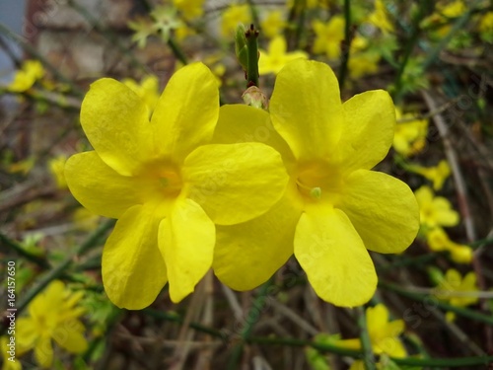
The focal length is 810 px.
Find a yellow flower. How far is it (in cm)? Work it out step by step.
Pixel: (166, 184)
Edges: (146, 306), (177, 71)
Apparent size = sqrt((177 - 146)^2 + (306 - 71)^2) = 237 px
True size: about 2.8 cm
Distance = focal length * true size / apparent size = 810 * 2.8 / 237 = 9.6 cm
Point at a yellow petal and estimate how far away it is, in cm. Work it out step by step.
Pixel: (134, 259)
Edges: (129, 309), (138, 205)
Apparent size = sqrt((138 - 129)^2 + (309 - 205)^2) = 104 px
True size: about 1.3 cm
Distance = focal length * true size / apparent size = 810 * 1.3 / 104 = 10.1 cm
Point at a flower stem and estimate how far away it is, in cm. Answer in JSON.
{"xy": [252, 56], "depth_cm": 9.5}
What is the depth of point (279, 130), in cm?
9.6
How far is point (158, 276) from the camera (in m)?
0.098
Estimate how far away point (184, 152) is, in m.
0.098
